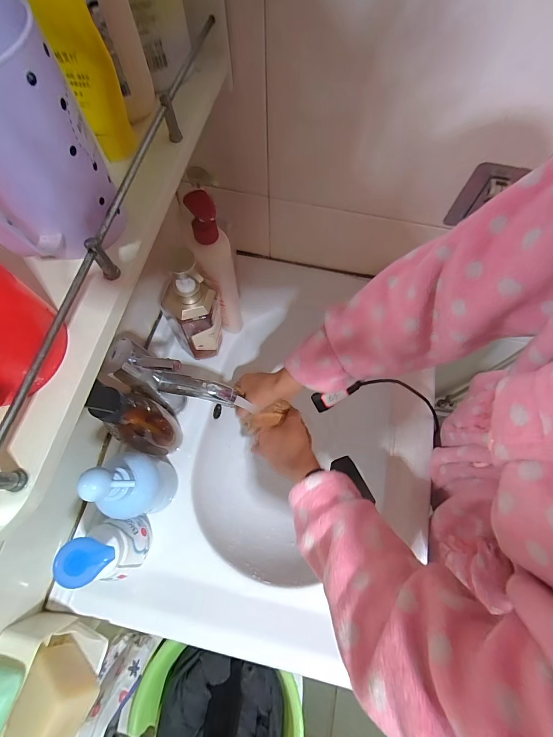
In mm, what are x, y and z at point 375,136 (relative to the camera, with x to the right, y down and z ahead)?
(122, -285, 400)

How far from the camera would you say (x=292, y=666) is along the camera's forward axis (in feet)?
1.318

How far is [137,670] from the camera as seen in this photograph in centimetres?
49.1

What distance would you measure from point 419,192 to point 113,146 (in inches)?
15.26

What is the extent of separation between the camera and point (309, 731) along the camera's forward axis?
1041mm

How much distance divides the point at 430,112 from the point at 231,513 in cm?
60.9

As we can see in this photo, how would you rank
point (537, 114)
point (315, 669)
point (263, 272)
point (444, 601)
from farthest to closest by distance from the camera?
1. point (263, 272)
2. point (315, 669)
3. point (537, 114)
4. point (444, 601)

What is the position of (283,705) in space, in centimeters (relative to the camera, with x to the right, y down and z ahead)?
(1.4, 69.7, 67.2)

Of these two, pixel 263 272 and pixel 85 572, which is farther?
pixel 263 272

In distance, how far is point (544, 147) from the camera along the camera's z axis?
36.7 cm

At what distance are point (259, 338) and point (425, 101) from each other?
41.7cm

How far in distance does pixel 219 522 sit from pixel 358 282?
498 millimetres

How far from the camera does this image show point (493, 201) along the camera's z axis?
26.8cm

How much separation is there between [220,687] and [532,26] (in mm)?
1080

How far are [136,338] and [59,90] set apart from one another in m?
0.362

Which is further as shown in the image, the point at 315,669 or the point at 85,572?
the point at 315,669

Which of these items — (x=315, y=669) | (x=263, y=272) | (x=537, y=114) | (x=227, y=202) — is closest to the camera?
(x=537, y=114)

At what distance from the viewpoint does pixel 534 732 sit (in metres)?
0.156

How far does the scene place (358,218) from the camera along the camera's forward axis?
1.676ft

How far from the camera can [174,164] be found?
0.304 meters

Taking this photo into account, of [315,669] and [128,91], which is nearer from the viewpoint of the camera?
[128,91]

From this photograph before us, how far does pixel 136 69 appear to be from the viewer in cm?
27.3

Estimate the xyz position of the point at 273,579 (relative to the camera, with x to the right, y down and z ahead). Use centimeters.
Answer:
(-0.4, 30.2, 46.7)
